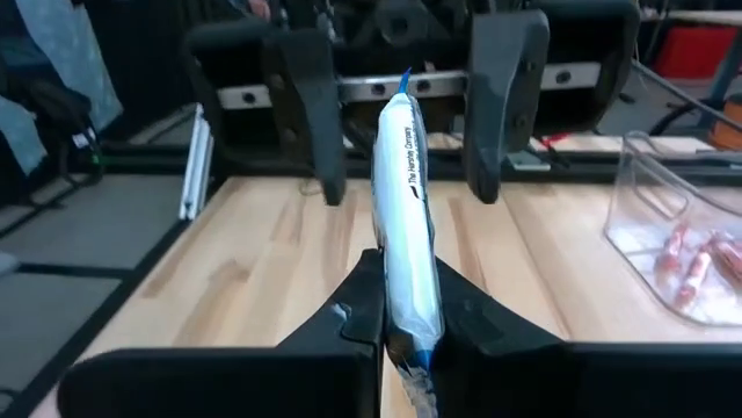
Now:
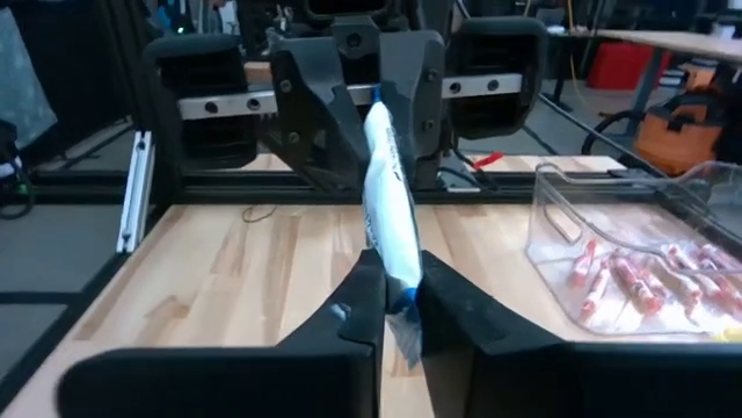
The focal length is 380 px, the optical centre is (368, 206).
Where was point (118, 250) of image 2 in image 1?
[181, 216]
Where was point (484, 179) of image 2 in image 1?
[555, 157]
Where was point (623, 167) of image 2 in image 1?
[712, 149]
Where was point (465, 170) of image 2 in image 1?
[532, 147]
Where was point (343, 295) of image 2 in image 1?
on the gripper
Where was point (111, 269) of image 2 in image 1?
[174, 235]
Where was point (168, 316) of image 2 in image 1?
[230, 279]
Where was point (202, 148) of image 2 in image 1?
moved
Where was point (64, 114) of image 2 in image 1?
[131, 102]
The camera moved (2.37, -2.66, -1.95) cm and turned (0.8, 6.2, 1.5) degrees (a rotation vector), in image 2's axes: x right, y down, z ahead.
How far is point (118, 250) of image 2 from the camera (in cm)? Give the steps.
Match in image 1: (181, 216)
Lens distortion: small
Corrected for the turn = (181, 216) rotated by (-0.8, -6.2, -1.5) degrees = (127, 228)
Shift in y = 228 - 250 = -22 px
Pixels from centre = 228 - 206 = 22 px
Depth = (focal length * move down - pixels from centre * move ahead) / shift = (380 * (-2.66) - 22 * (-1.95)) / (-22) = (-1010.8 - (-42.9)) / (-22) = -967.9 / (-22) = 44.0 cm
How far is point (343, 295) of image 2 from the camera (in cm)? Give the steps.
Match in image 1: it moves with the camera, so can't triangulate
Depth by eye ~ 7.6 cm
